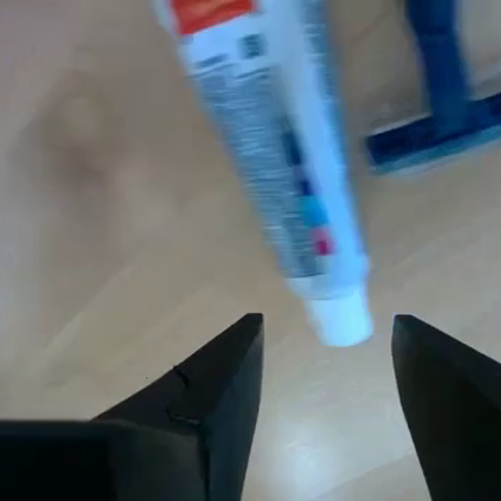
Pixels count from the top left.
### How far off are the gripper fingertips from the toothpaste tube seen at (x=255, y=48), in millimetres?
68 mm.

